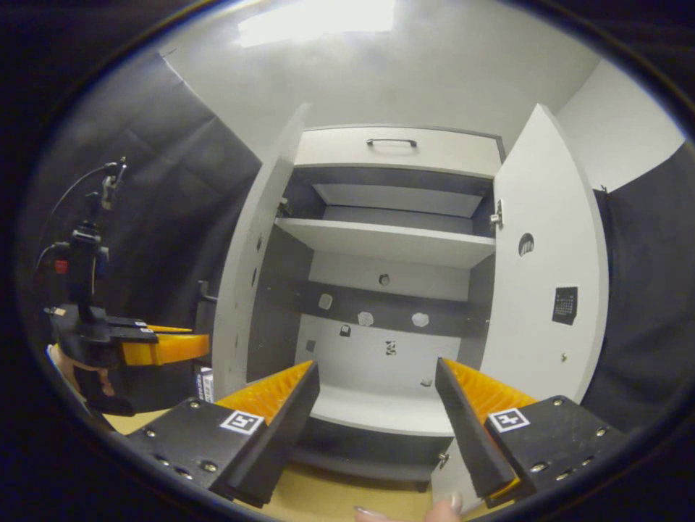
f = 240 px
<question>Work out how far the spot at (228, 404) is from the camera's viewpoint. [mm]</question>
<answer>81 millimetres</answer>
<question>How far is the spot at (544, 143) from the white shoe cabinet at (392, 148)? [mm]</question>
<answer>325 millimetres</answer>
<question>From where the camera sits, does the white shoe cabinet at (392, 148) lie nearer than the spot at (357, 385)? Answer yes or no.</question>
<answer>Yes</answer>
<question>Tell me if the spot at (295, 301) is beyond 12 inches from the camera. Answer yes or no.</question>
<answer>Yes</answer>
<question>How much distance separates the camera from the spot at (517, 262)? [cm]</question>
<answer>25.4 centimetres</answer>
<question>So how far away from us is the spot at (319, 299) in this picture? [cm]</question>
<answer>67.6 centimetres</answer>
